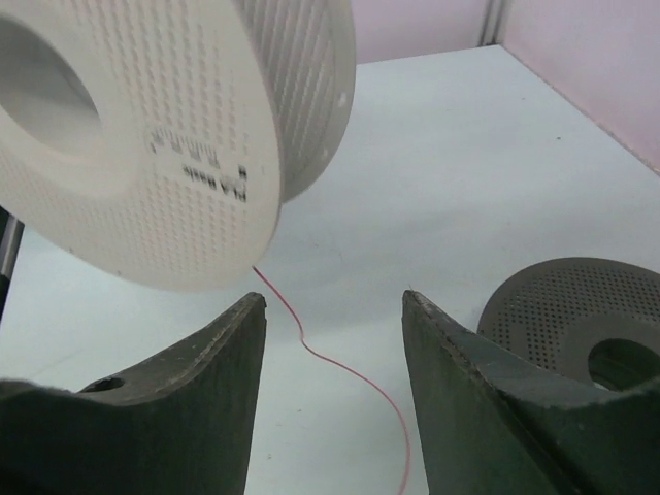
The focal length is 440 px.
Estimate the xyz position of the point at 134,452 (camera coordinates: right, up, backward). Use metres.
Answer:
(-0.024, -0.025, -0.055)

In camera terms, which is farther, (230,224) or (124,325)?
(124,325)

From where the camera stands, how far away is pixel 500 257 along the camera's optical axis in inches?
17.01

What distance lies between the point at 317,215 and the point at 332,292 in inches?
4.03

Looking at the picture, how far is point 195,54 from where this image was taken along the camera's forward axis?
12.6cm

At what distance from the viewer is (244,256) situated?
0.588 ft

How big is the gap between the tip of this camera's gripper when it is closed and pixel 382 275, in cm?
27.4

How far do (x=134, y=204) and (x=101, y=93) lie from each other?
48 millimetres

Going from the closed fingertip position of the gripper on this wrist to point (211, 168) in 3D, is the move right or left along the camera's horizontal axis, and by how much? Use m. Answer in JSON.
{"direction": "left", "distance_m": 0.042}

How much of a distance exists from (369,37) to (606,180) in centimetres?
44.3

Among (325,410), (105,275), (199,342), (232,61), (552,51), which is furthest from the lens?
(552,51)

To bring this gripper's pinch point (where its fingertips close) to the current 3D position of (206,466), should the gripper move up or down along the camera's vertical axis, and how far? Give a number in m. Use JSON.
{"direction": "down", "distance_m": 0.022}

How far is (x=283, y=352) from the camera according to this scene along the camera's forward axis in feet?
1.205

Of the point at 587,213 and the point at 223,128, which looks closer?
the point at 223,128

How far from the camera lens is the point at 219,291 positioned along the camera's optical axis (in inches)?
16.14

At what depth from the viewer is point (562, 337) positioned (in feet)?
0.974

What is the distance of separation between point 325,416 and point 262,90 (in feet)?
0.876

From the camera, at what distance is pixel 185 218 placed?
0.177 metres

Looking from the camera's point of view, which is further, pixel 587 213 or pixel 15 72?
pixel 587 213

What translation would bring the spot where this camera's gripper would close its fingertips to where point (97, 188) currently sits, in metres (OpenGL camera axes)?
(-0.099, 0.043, -0.038)

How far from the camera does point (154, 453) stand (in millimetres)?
58

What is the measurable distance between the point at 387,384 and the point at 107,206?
0.801ft

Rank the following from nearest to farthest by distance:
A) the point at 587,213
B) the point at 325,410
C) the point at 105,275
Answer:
the point at 325,410, the point at 105,275, the point at 587,213

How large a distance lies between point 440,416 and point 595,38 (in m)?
0.667

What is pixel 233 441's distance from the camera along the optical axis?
101 mm

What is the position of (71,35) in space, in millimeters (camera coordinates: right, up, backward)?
(-81, 67, -140)

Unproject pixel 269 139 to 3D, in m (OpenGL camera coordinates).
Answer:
(-0.018, 0.033, -0.136)
